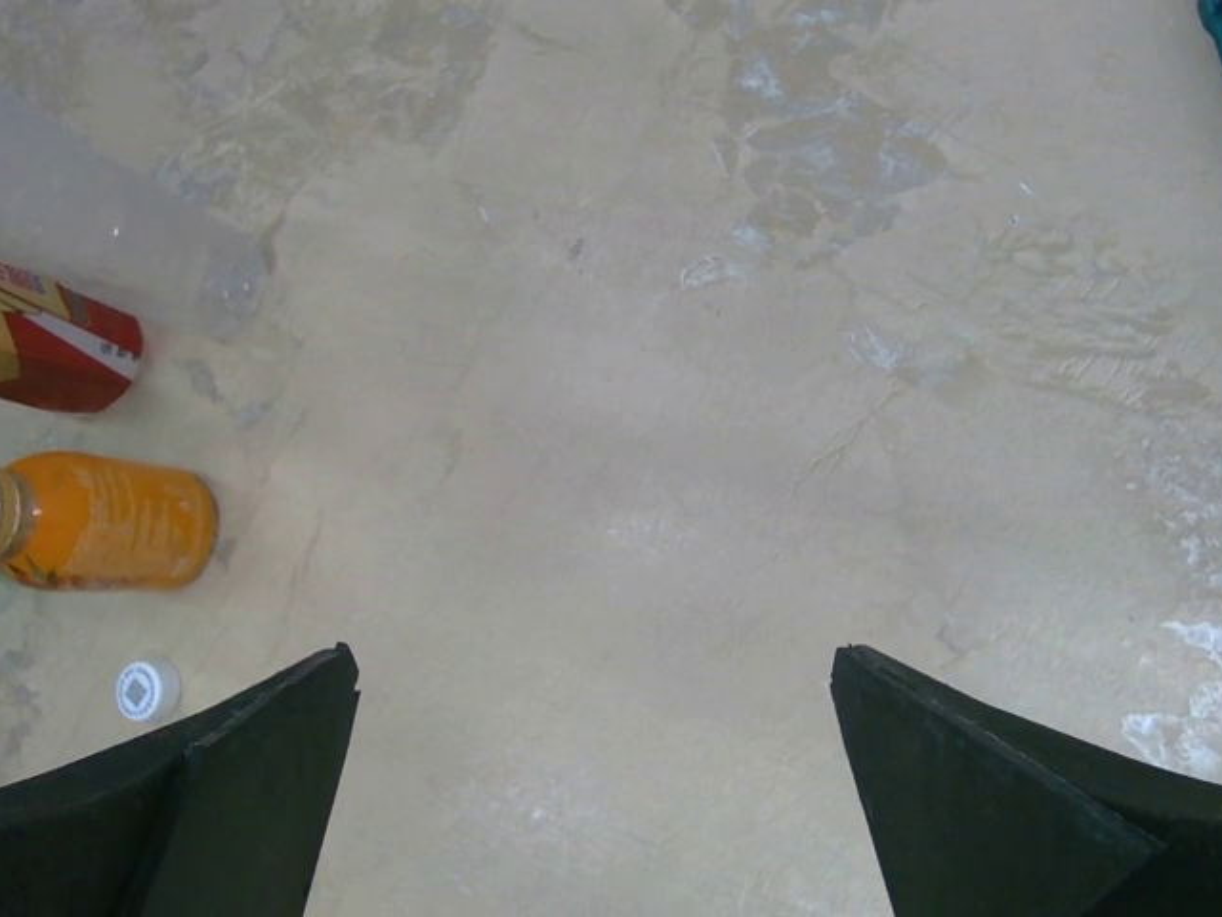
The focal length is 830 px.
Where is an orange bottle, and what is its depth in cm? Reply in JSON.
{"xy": [77, 520], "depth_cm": 35.0}
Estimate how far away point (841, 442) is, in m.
0.330
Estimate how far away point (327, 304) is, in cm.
42.0
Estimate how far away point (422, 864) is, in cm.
36.4
